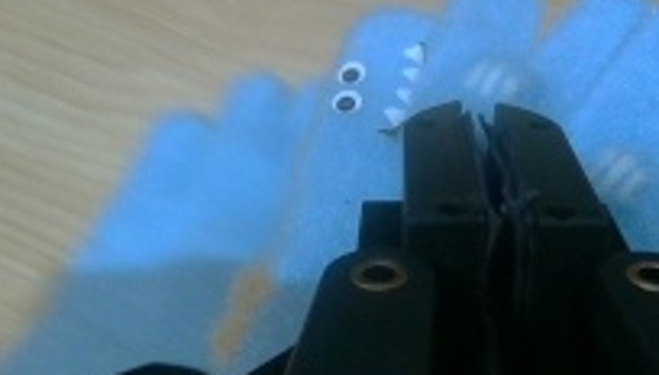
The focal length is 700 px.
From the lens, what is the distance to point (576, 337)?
77mm

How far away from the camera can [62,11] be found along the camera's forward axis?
0.279 meters

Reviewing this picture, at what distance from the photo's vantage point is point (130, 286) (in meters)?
0.208

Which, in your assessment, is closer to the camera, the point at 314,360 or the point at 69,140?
the point at 314,360

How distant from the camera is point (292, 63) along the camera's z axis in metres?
0.247

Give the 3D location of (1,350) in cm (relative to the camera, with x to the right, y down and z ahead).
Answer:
(-9.1, 4.5, 21.0)

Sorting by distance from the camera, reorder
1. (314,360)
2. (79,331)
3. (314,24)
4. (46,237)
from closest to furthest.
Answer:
1. (314,360)
2. (79,331)
3. (46,237)
4. (314,24)

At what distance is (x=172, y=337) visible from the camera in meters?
0.197

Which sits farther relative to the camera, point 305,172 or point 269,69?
point 269,69

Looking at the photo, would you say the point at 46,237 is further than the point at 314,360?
Yes

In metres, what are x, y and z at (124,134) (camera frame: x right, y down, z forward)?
(-0.068, -0.018, 0.243)

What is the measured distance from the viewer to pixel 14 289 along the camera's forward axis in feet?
0.721

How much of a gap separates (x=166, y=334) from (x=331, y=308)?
13.8 cm

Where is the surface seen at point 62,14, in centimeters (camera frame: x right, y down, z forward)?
(-10.2, -6.7, 27.8)

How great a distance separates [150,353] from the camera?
19.7 cm

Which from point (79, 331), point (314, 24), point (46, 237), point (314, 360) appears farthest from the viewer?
point (314, 24)

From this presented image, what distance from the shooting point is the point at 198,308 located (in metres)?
0.199

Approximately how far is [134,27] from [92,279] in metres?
0.102

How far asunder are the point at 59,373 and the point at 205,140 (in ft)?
0.256

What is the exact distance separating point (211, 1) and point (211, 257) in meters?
0.111

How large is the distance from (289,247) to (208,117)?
6.2cm

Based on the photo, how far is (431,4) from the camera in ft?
0.818

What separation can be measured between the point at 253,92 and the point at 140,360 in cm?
9.1
